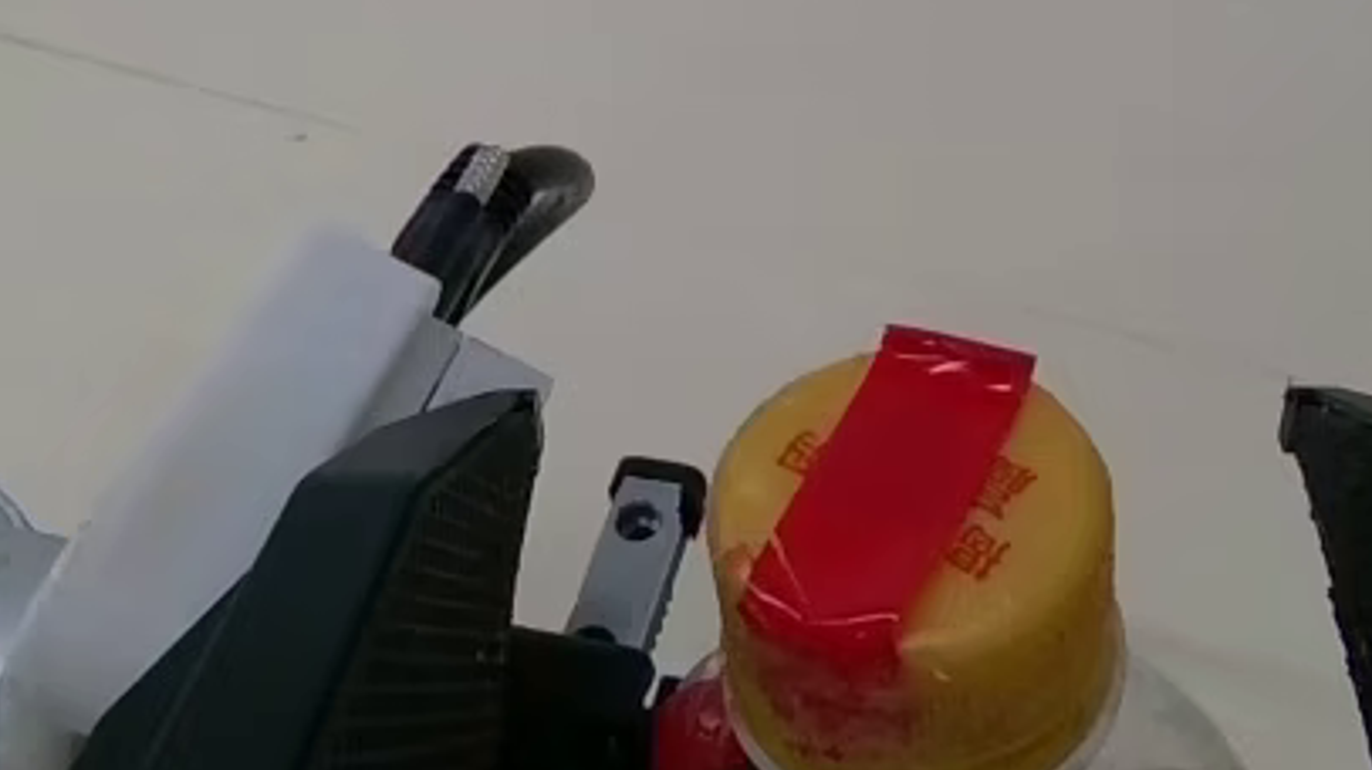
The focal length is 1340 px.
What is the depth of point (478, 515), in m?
0.085
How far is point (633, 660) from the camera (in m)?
0.162
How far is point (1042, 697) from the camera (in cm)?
9.2
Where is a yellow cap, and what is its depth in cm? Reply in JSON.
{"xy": [1001, 683], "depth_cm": 8.9}
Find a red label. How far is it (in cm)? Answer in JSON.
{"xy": [903, 471], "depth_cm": 9.5}
